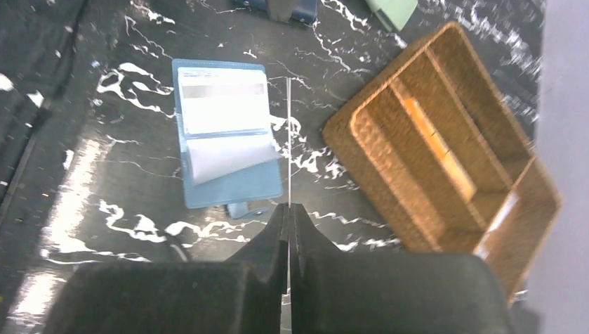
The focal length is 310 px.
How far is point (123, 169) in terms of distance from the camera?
0.967 ft

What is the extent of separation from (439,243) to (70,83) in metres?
0.498

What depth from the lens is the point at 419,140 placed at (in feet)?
1.275

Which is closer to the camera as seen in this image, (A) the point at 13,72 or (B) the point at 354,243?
(A) the point at 13,72

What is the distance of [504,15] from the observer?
0.584 m

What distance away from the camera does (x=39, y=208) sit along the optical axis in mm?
266

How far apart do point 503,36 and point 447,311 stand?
2.348 feet

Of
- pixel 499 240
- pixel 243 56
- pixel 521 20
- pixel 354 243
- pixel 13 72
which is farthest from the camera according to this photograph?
pixel 521 20

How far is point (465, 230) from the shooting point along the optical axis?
17.15 inches

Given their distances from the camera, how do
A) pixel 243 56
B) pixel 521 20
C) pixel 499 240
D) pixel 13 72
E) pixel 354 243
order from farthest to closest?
pixel 521 20 > pixel 499 240 > pixel 354 243 > pixel 243 56 > pixel 13 72

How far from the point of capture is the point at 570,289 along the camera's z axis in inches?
19.02

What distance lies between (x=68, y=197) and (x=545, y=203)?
66.8cm

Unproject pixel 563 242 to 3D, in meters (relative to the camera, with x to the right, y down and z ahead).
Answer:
(0.454, 0.128, 0.508)

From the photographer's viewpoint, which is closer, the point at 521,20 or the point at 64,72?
the point at 64,72

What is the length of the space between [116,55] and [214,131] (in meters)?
0.121

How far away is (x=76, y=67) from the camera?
0.291 metres

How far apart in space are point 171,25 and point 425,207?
0.408 meters

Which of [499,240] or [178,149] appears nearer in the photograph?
[178,149]

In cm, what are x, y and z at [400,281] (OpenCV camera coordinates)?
(1.1, 1.2, 3.2)

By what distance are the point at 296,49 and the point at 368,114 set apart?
13.0cm

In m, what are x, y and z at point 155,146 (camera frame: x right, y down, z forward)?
(-0.142, -0.021, 0.309)

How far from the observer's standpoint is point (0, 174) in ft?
0.849

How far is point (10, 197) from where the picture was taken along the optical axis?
0.260 meters
